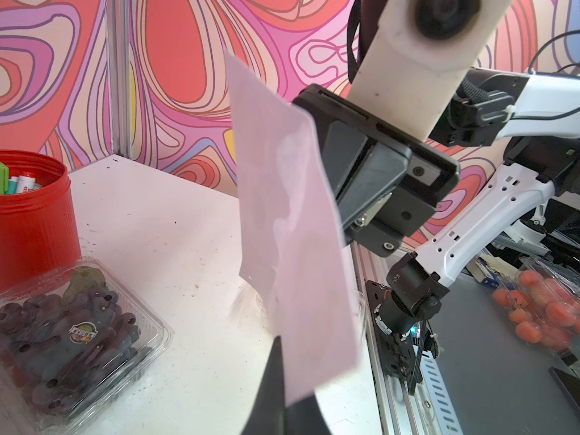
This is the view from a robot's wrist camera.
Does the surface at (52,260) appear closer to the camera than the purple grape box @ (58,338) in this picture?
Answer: no
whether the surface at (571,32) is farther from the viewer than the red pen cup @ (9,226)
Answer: yes
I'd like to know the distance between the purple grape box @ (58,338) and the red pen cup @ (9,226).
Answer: 5.5 inches
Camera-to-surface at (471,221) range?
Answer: 15.2 inches
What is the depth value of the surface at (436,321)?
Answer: 22.0 inches
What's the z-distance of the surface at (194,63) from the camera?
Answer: 23.8 inches
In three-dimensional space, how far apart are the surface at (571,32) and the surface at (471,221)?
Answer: 18.8 inches
